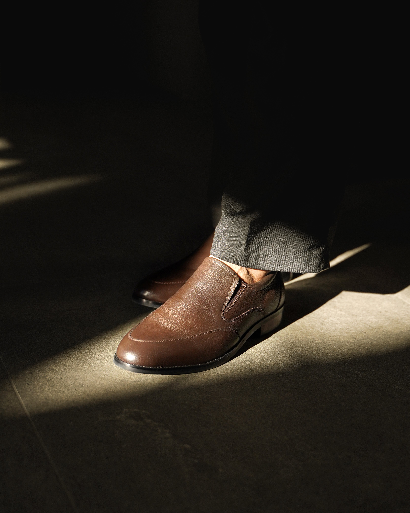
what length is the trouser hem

roughly 17.6 centimetres

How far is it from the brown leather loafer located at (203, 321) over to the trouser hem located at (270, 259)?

roughly 13.6 centimetres

